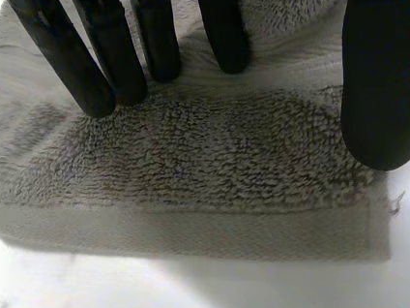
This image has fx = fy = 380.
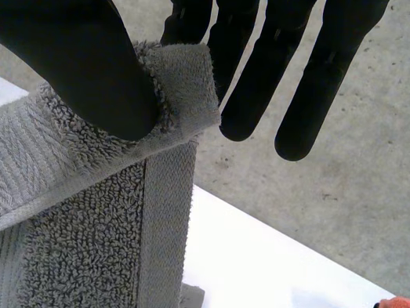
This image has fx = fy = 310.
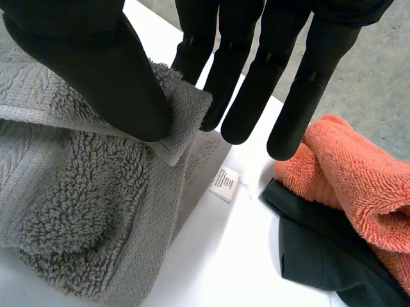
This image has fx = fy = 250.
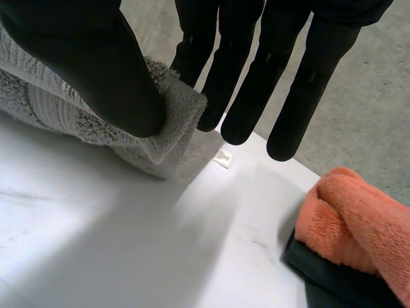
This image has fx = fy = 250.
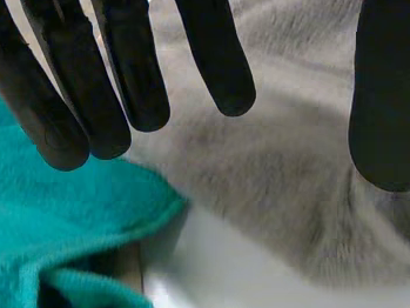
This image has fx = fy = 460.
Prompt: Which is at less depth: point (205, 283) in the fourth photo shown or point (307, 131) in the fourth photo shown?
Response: point (205, 283) in the fourth photo shown

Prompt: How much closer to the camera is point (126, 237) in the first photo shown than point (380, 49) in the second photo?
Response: 15.1 inches

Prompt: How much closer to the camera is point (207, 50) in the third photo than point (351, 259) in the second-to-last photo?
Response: 3.3 inches

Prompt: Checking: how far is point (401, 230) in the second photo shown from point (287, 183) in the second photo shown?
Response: 8.7 inches

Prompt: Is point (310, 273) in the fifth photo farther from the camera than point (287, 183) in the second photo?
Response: no

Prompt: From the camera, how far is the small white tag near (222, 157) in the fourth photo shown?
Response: 14.9 inches

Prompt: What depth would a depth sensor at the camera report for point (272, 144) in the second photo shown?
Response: 23.5 inches

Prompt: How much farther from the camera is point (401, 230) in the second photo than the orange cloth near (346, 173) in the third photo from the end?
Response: 15.7 inches

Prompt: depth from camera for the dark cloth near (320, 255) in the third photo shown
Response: 8.4 inches

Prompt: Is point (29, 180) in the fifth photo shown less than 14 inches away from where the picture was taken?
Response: yes

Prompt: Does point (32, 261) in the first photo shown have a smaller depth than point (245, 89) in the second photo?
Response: no

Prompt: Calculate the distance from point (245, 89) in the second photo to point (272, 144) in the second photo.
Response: 19.0 inches

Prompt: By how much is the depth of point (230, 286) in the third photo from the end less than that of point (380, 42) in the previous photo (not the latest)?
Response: 12.2 inches

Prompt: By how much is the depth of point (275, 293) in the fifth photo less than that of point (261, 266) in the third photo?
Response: 2.1 inches

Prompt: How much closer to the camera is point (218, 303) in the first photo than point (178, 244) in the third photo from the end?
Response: 2.3 inches

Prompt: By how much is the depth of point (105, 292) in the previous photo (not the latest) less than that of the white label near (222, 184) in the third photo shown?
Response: 4.3 inches

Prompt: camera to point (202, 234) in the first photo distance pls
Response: 5.3 inches

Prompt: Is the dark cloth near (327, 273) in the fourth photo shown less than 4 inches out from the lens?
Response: no

